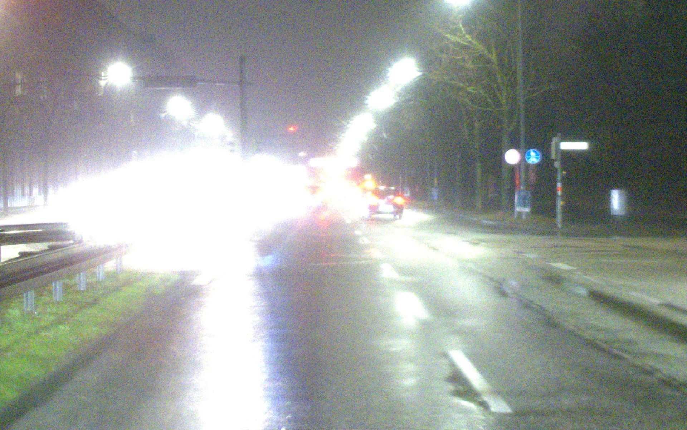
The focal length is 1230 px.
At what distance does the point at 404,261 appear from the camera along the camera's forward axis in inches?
963

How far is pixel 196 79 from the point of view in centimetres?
4549

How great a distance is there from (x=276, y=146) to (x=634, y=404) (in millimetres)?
33701

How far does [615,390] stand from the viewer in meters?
9.43

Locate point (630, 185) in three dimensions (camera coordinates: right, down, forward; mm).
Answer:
(15001, -1294, 63603)

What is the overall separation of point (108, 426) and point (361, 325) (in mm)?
5990

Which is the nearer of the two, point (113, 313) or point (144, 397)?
point (144, 397)

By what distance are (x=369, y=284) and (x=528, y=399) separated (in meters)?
9.64

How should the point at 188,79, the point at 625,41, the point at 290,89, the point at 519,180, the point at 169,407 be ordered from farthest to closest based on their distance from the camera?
the point at 625,41 > the point at 519,180 > the point at 188,79 > the point at 290,89 > the point at 169,407

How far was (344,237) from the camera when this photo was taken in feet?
139

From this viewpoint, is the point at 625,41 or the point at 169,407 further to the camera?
the point at 625,41

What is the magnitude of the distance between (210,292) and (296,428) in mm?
9482

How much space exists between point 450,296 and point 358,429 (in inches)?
367

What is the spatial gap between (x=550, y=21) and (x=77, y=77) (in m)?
24.6

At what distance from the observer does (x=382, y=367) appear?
10.8 meters

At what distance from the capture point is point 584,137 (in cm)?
4593

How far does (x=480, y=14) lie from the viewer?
58.7 metres

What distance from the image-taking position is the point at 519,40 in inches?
2248

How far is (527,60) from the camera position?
5691 cm

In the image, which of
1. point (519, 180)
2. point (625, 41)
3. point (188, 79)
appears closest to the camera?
point (188, 79)

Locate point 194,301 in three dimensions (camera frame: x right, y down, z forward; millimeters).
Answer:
(-1972, 1212, 16500)

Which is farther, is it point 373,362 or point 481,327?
point 481,327

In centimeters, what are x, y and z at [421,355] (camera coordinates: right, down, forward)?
(75, 134, 1145)
